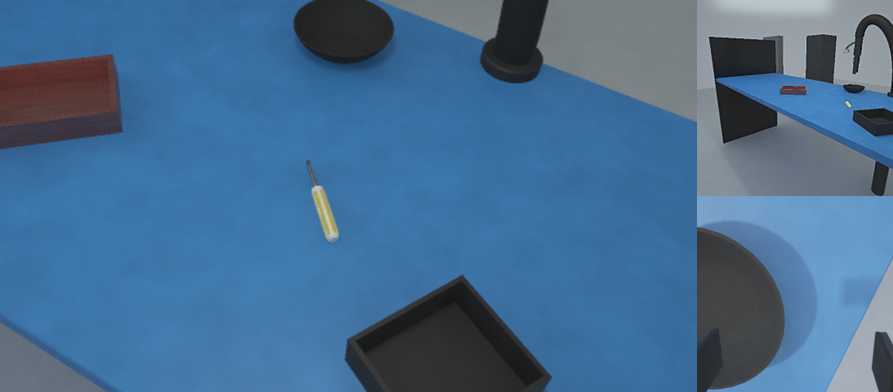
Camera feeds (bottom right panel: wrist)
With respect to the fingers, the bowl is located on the left.
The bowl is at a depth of 26.3 cm.
